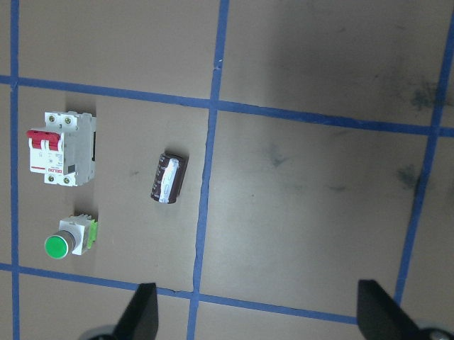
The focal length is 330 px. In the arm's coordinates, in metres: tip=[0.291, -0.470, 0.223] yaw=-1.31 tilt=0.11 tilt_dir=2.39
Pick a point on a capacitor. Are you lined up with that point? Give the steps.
Capacitor: at (171, 169)
Where the gripper would land: (257, 189)
Offset right in the picture ≈ -0.093 m
Offset up in the picture ≈ 0.028 m
Picture right, in the arm's axes = (cos(yaw), sin(yaw)) = (cos(-1.31), sin(-1.31)) = (0.258, -0.966)
Picture up, in the arm's axes = (-sin(yaw), cos(yaw)) = (0.966, 0.258)
Move = offset right · picture right + offset up · picture up = -0.093 · (0.258, -0.966) + 0.028 · (0.966, 0.258) = (0.003, 0.097) m
Target = tip + move = (0.291, -0.470) + (0.003, 0.097) = (0.294, -0.373) m
Length of the move = √(0.003² + 0.097²) = 0.097 m
Lined up (within 0.02 m)? 0.097 ≥ 0.02, so no
